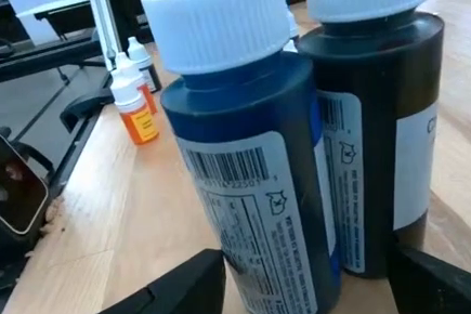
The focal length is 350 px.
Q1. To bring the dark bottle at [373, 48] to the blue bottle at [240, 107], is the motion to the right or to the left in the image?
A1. Left

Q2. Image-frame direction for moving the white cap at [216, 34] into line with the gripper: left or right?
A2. Right

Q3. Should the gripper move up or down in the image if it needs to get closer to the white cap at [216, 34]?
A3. Up

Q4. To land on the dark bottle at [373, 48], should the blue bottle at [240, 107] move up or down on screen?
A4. Up

